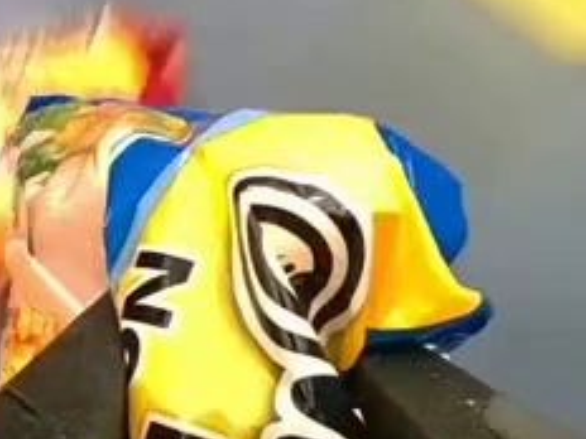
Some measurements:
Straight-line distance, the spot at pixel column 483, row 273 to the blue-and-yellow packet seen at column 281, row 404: 15 cm.
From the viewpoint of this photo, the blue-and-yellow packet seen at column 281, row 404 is 8 cm away.
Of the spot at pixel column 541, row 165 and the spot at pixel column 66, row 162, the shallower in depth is the spot at pixel column 66, row 162.
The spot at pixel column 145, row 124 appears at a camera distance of 12 cm.
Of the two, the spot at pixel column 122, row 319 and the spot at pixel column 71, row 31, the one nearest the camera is the spot at pixel column 122, row 319.
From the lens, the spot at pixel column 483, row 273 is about 22 cm away.
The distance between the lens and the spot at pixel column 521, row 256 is 22 cm.
